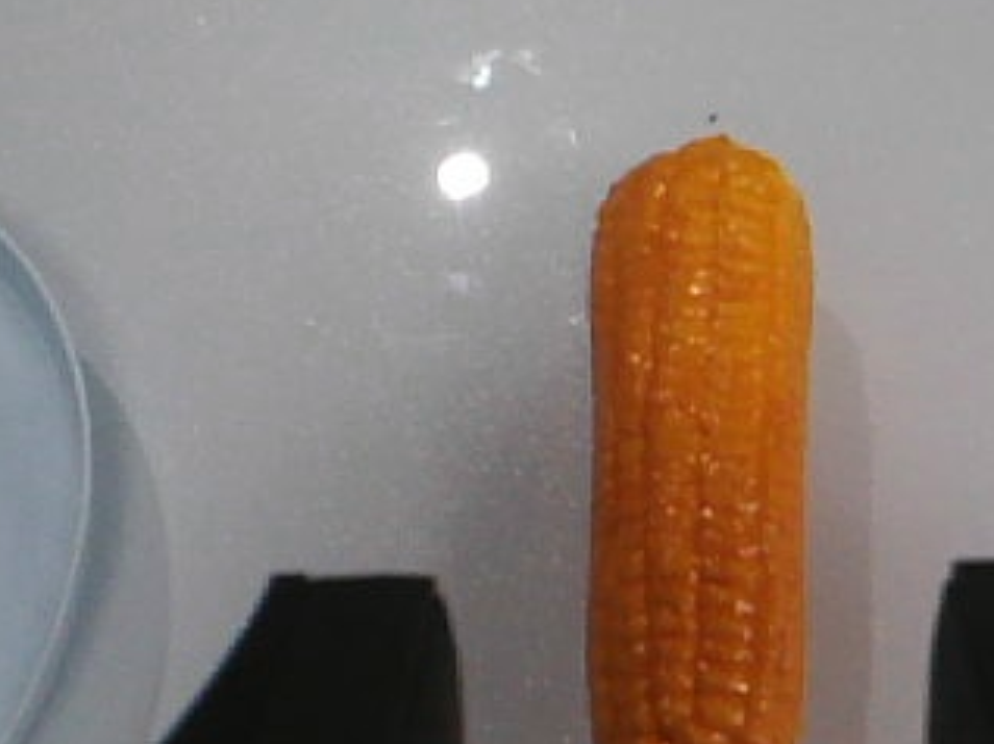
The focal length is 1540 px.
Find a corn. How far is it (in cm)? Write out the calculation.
Location: (701, 245)
Edges: (596, 514), (802, 516)
Apparent span = sqrt((802 - 596)^2 + (516 - 514)^2) = 206 px
Actual span: about 3.7 cm
Distance from the camera = focal length * actual span / apparent span = 1540 * 3.7 / 206 = 27.7 cm
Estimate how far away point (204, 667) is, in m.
0.307
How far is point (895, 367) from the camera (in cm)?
32.3
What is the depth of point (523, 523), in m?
0.315
